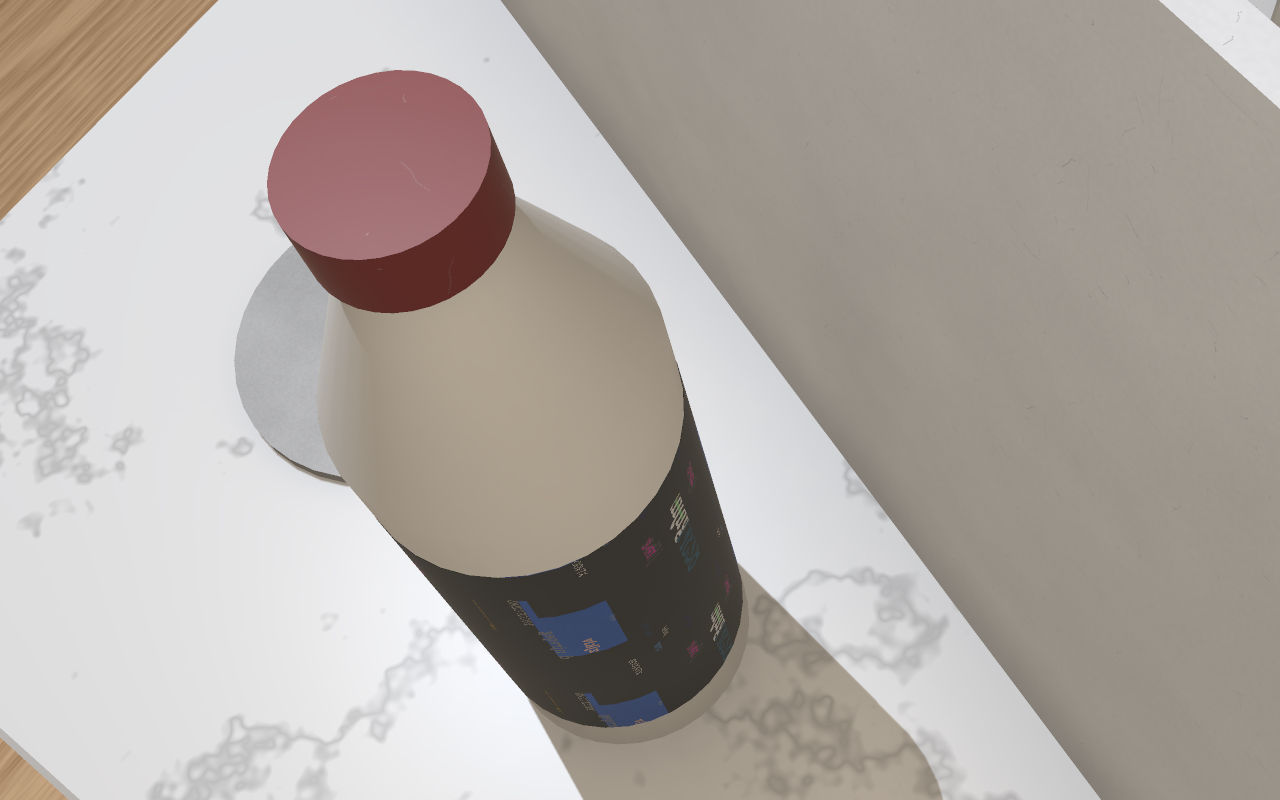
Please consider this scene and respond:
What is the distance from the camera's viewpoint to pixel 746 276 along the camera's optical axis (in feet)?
1.14

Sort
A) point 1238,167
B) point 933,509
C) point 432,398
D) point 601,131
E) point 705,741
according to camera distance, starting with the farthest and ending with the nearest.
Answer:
point 601,131
point 705,741
point 933,509
point 432,398
point 1238,167

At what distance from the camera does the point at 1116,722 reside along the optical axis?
0.27 m

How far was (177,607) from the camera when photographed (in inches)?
14.53

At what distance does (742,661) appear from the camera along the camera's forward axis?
338 mm

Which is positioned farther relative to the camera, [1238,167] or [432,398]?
[432,398]

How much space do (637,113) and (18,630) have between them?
0.21 metres

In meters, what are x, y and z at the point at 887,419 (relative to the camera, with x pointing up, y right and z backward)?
(-0.004, 0.051, -0.300)

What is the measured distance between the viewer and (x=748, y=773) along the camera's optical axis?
326 mm

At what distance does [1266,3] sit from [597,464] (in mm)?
275

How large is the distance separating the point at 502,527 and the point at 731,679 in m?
0.13

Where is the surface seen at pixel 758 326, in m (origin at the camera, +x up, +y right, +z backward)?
(0.019, 0.030, -0.365)

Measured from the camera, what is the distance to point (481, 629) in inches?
10.76

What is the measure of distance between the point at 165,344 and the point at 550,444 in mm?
229

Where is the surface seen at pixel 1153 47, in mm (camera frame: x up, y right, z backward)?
(33, 49, -137)

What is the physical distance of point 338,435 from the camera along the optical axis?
22.5 centimetres

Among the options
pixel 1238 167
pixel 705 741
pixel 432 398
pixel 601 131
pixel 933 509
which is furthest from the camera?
pixel 601 131

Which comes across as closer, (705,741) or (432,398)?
(432,398)

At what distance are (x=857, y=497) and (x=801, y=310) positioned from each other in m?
0.06

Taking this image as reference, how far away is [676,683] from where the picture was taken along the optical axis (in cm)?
30.7

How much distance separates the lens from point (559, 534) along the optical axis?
227 mm

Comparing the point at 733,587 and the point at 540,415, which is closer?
the point at 540,415

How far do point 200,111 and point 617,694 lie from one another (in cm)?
24.8
